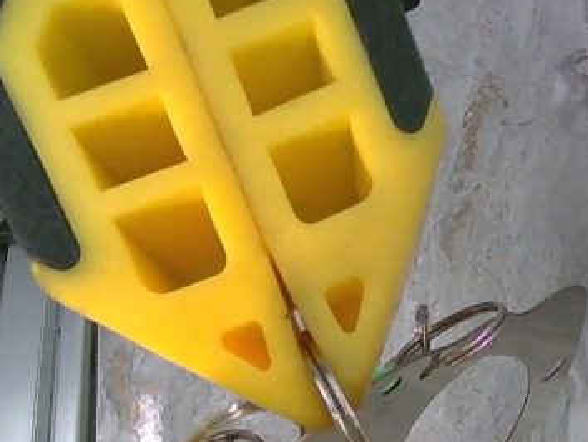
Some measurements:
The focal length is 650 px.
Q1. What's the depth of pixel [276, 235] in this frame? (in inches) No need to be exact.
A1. 3in

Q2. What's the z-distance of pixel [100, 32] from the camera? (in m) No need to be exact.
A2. 0.08m

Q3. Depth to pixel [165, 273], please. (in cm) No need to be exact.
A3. 9cm

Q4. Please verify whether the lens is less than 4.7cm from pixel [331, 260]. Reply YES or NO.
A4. NO

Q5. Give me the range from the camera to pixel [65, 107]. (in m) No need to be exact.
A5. 0.08m

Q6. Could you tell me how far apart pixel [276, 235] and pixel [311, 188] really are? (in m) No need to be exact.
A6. 0.01m

